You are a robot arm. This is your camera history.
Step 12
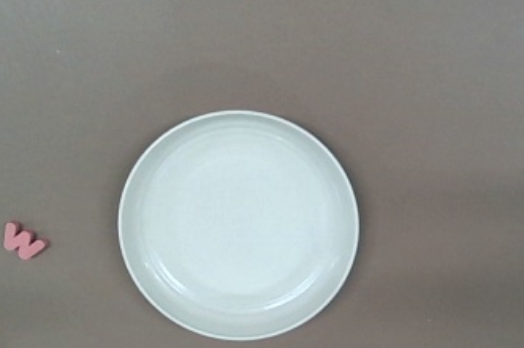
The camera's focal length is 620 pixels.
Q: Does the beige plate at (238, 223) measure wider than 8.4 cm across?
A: Yes
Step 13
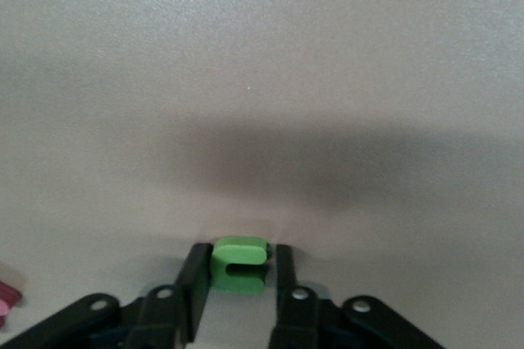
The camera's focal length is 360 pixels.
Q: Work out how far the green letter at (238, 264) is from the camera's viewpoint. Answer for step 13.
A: The green letter at (238, 264) has a depth from the camera of 15.7 cm.
